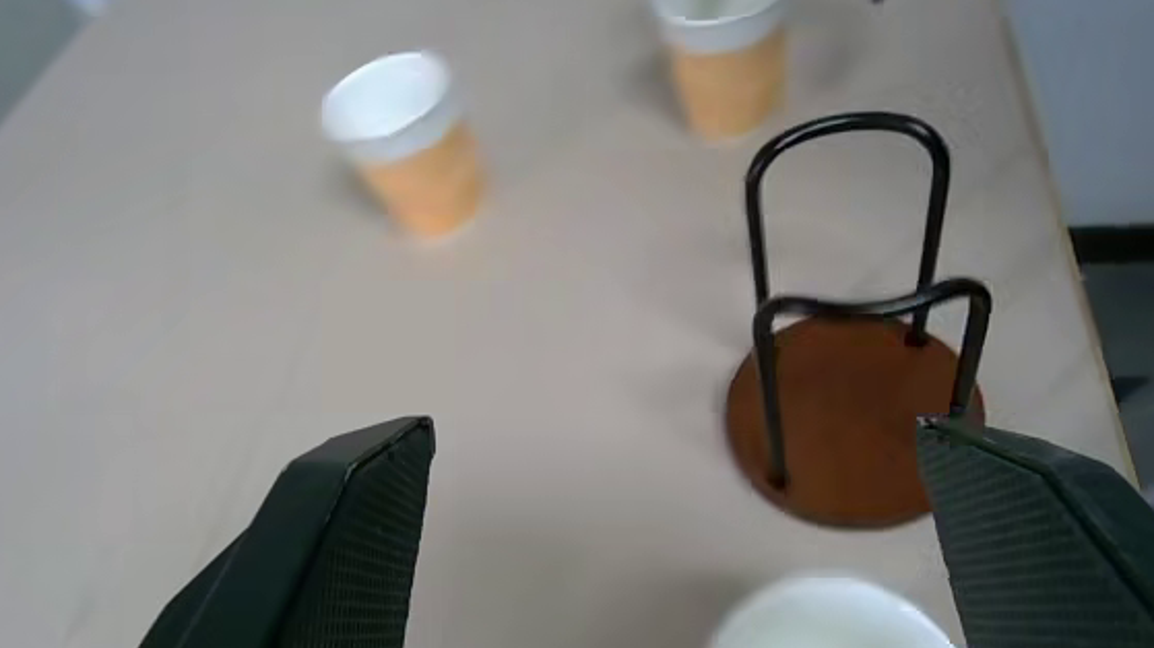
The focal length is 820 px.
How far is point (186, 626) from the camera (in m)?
0.061
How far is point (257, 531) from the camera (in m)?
0.069
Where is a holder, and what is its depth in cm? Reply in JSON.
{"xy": [818, 457], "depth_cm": 33.3}
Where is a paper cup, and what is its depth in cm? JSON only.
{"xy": [725, 38], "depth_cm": 40.3}
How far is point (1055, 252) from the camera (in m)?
0.372
